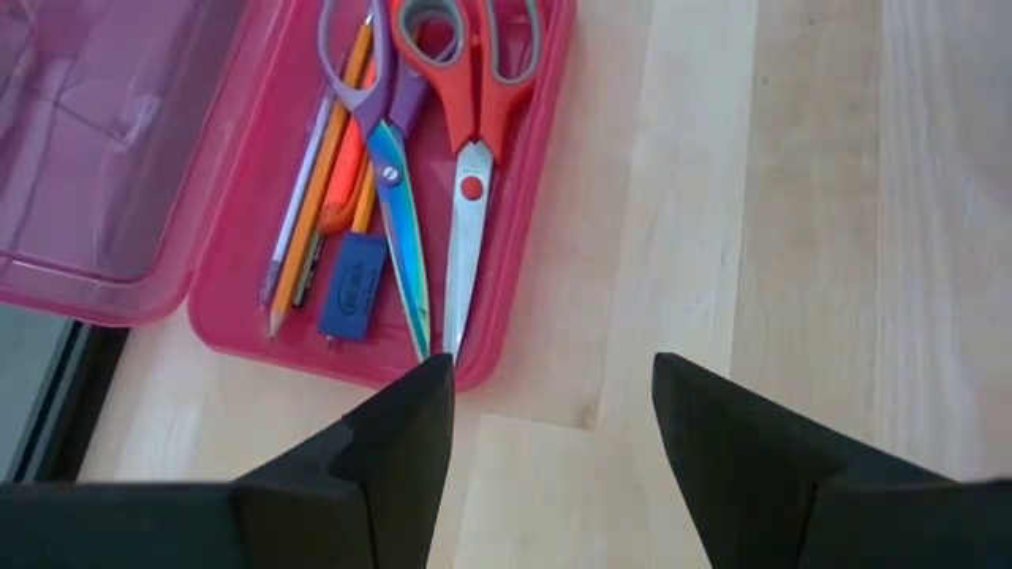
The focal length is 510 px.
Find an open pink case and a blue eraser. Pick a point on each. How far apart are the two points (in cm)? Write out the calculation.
Open pink case: pixel (237, 323), depth ≈ 22.7 cm
Blue eraser: pixel (351, 288), depth ≈ 23.0 cm
Difference across the image ≈ 5.3 cm
Depth difference = 23.0 - 22.7 = 0.3 cm
Total distance = sqrt(difference across the image^2 + depth difference^2) = sqrt(5.3^2 + 0.3^2) = 5.3 cm
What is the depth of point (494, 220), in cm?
23.0
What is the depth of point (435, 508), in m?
0.09
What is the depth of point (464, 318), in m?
0.22
